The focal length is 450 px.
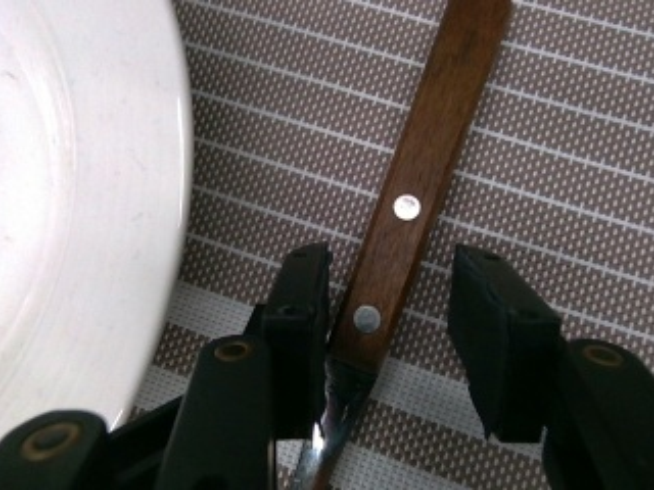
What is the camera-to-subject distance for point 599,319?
10.7 cm

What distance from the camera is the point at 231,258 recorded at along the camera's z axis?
0.122 meters

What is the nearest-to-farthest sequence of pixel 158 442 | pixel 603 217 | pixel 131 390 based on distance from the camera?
pixel 158 442 → pixel 131 390 → pixel 603 217

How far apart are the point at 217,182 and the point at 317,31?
53 millimetres

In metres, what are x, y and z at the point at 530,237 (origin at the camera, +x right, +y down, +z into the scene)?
(0.053, -0.002, 0.112)

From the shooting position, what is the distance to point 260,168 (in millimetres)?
125

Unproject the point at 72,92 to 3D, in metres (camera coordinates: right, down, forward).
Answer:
(-0.058, -0.035, 0.104)

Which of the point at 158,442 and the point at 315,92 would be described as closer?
the point at 158,442

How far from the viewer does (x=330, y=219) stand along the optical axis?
0.120m

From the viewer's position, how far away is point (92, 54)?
10.0cm

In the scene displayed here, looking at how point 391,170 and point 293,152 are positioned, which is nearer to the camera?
point 391,170

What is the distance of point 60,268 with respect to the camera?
0.100m

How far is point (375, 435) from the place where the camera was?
0.111 metres

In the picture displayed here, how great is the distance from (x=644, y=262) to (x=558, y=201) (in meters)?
0.026

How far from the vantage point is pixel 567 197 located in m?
0.112

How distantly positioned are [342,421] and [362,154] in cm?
6.9

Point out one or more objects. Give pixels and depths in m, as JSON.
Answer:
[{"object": "brown wooden handle", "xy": [426, 154], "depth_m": 0.092}]

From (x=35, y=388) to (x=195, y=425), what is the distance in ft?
0.208
